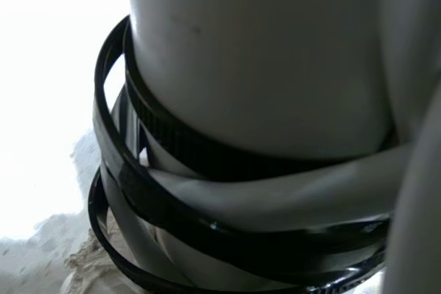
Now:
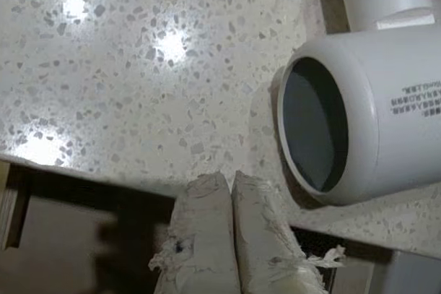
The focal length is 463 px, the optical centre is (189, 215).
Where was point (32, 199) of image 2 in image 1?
out of view
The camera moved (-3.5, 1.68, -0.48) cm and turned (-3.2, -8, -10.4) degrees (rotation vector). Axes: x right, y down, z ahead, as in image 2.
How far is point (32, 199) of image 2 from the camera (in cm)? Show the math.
Same point in image 1: out of view, so can't triangulate
Depth ≈ 70.1 cm
